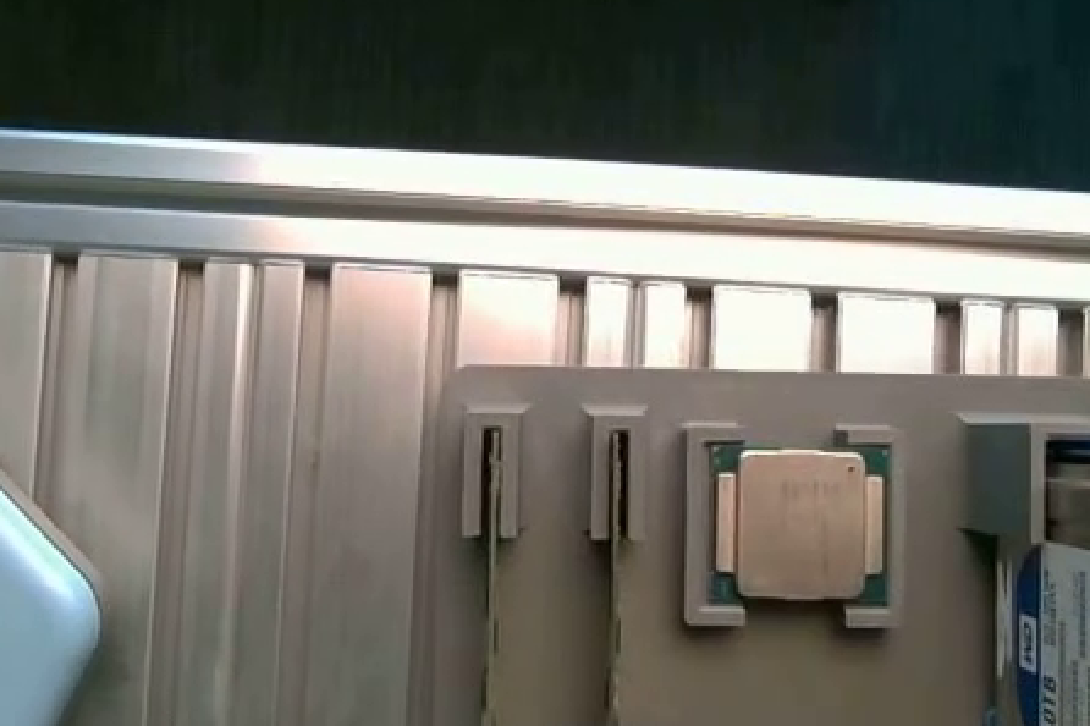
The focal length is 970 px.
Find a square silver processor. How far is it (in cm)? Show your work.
Position in the image: (797, 497)
Endpoints: (801, 451), (801, 600)
Size in the image = 600 - 451 = 149 px
True size ≈ 4.3 cm
Depth = focal length × true size / size in the image = 970 × 4.3 / 149 = 28.0 cm
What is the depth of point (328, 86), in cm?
115.7
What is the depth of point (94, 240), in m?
0.303
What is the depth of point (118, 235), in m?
0.304
